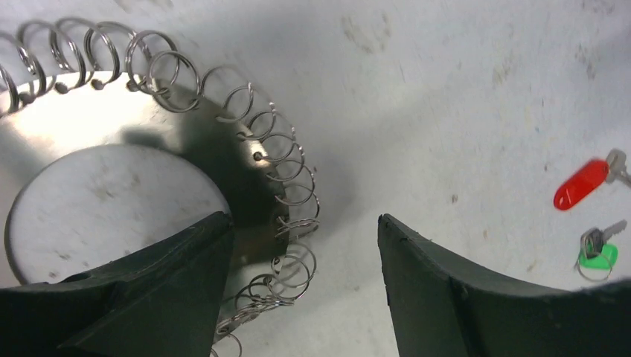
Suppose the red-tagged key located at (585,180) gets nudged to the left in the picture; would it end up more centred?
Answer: yes
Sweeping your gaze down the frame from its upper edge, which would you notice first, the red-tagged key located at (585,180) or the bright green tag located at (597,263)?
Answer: the red-tagged key
